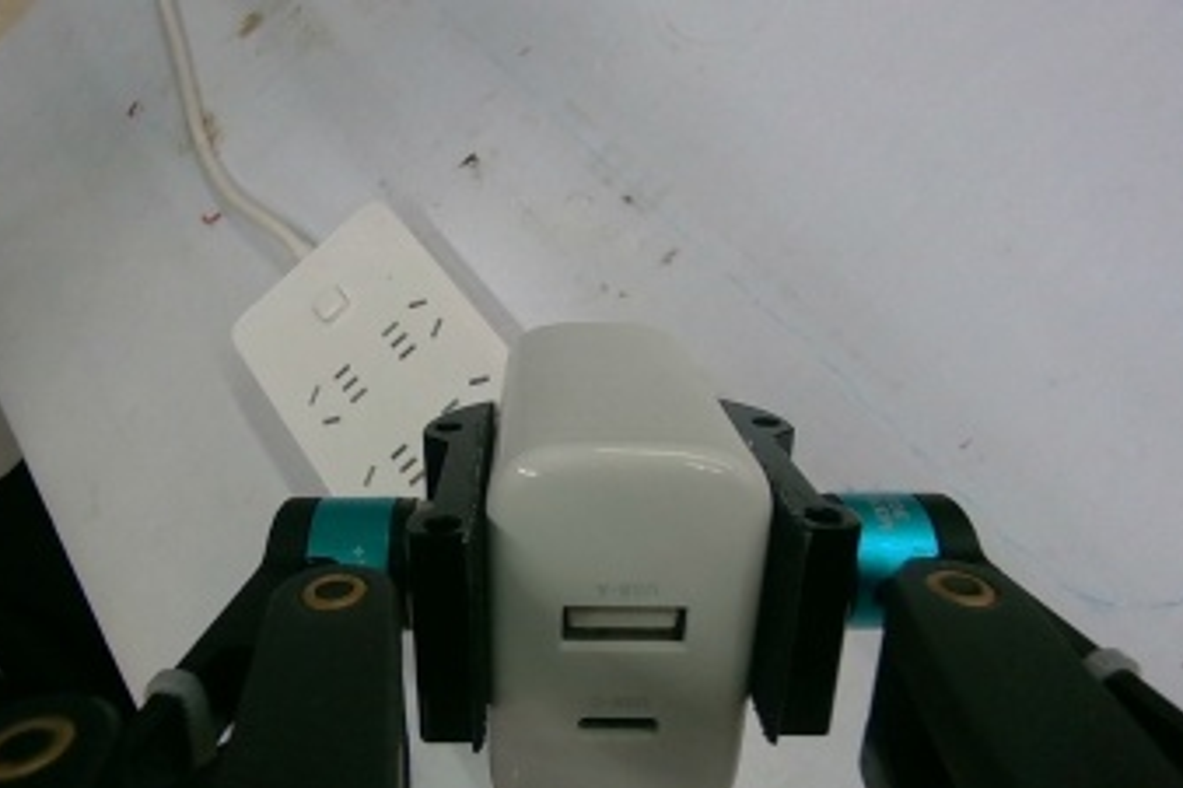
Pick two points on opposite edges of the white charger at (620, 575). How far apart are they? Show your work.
Actual span ≈ 2.8 cm
Edges: (490, 574), (759, 578)
Apparent span = √((759 - 490)² + (578 - 574)²) = 269 px
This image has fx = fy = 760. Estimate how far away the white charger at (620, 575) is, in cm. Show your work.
Distance = focal length × actual span / apparent span = 760 × 2.8 / 269 = 7.9 cm
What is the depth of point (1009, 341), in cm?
25.6
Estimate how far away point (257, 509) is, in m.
0.33
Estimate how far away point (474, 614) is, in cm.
7.9
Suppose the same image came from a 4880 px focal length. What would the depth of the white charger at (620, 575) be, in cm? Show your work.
Distance = focal length × actual span / apparent span = 4880 × 2.8 / 269 = 50.8 cm
